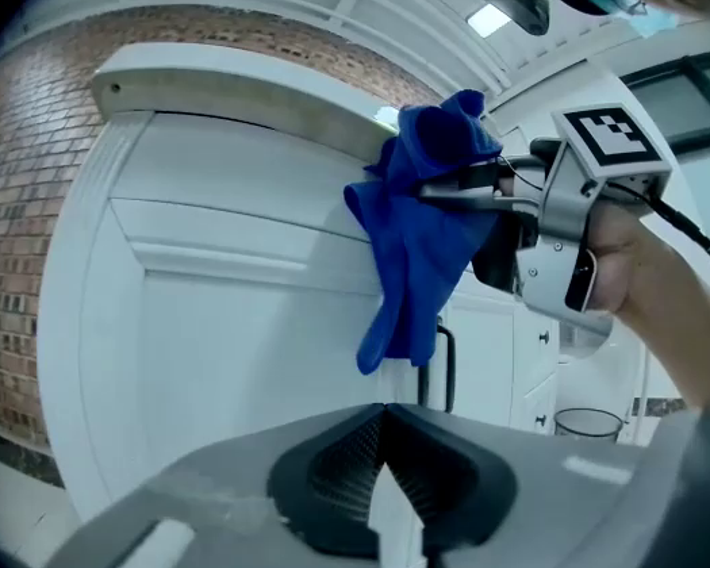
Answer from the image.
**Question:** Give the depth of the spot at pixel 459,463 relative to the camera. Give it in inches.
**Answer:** 1.9 in

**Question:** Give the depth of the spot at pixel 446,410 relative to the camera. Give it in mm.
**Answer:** 174 mm

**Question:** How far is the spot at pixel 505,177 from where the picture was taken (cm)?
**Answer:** 11.2 cm

